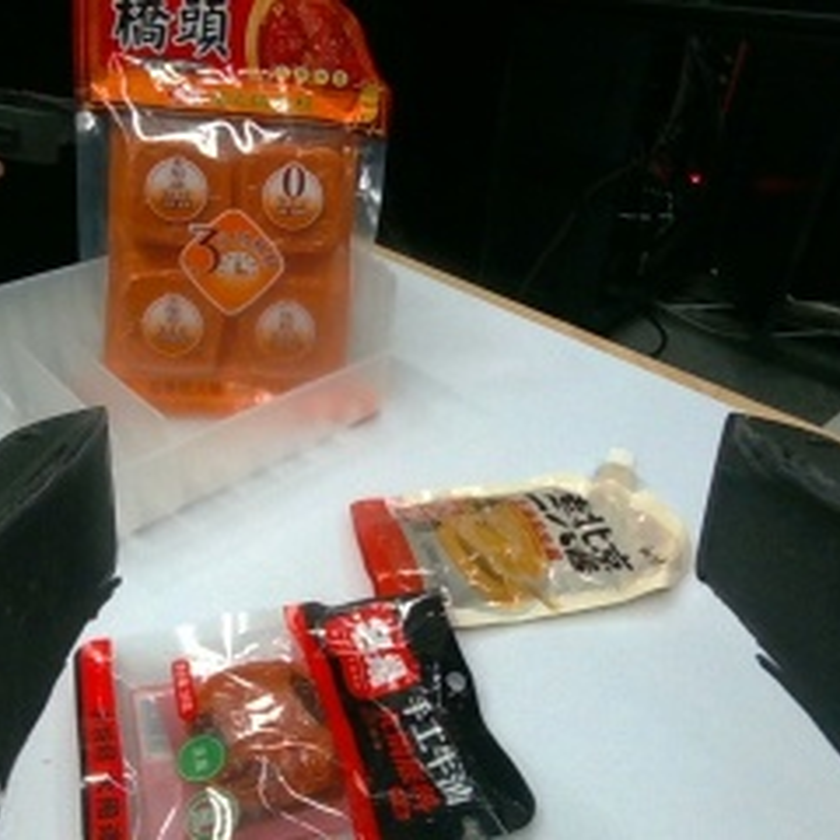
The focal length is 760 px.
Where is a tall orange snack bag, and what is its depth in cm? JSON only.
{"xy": [232, 85], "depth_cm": 44.2}
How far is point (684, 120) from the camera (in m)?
1.873
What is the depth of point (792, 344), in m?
1.863
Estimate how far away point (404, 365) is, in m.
0.541
